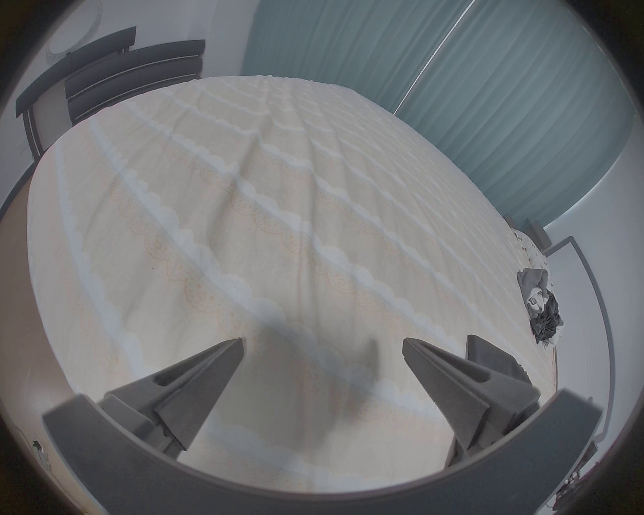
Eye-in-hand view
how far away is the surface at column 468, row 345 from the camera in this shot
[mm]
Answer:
Approximately 164 mm
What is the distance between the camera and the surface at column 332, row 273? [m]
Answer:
Approximately 0.143 m
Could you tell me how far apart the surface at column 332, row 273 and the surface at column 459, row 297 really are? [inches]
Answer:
Approximately 7.6 in
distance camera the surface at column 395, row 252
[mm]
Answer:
Approximately 186 mm
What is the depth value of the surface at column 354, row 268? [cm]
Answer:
Approximately 15.4 cm
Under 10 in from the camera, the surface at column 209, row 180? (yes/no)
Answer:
Yes
